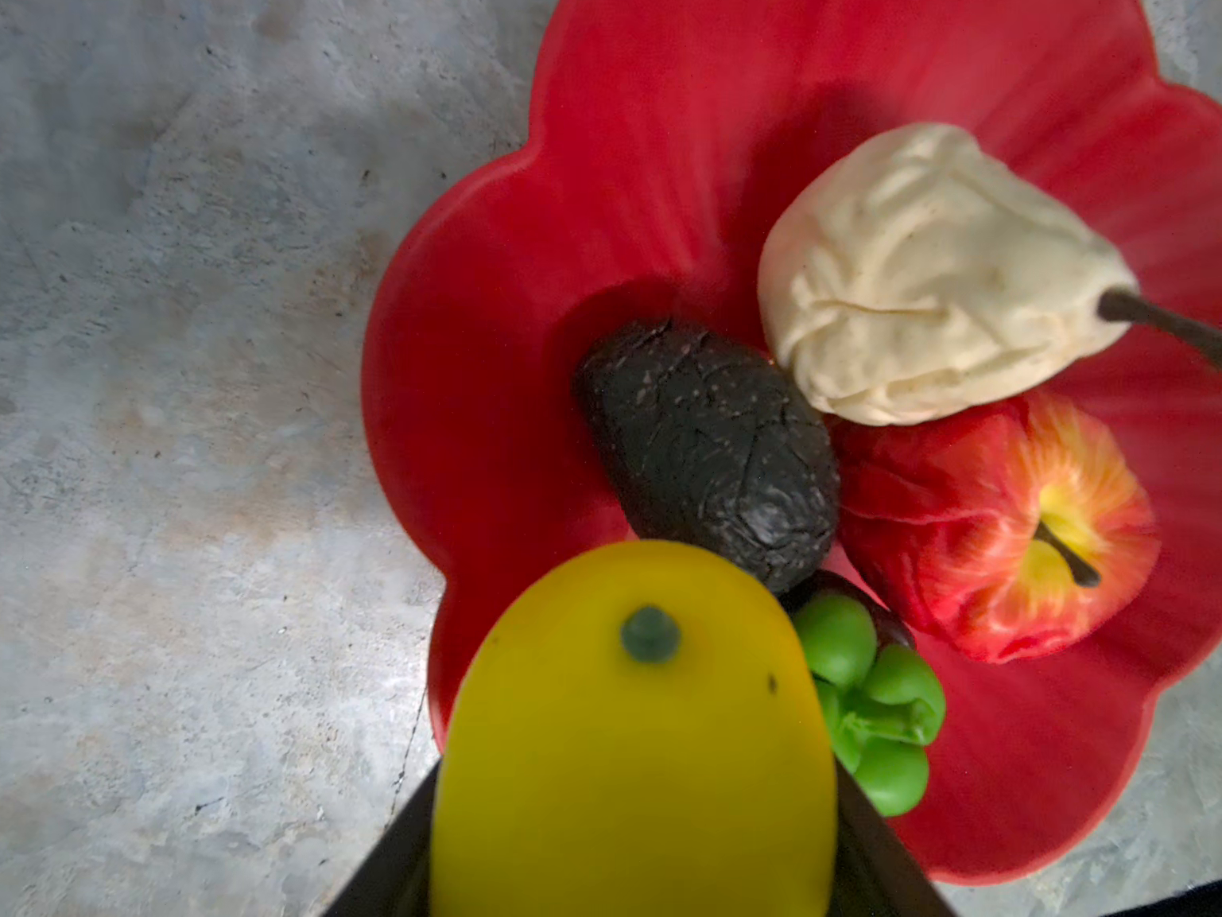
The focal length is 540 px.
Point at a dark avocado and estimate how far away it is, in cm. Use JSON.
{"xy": [711, 434], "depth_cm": 13.2}
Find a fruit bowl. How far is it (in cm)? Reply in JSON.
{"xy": [716, 76], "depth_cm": 13.6}
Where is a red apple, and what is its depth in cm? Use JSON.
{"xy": [998, 521], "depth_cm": 12.6}
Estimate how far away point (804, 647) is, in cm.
13.6
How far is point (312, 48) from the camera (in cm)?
14.8
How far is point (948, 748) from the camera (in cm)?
18.1
